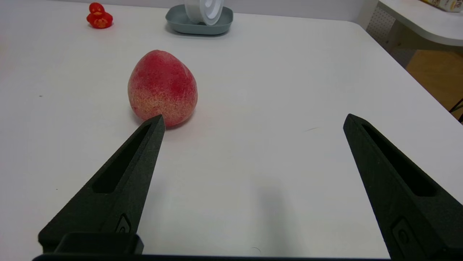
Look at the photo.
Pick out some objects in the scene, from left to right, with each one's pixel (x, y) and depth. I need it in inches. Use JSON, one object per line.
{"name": "small red tomato figure", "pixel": [98, 18], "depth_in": 17.7}
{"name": "red peach", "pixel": [159, 83], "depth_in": 8.5}
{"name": "gray plastic tray", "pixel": [177, 17], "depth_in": 19.7}

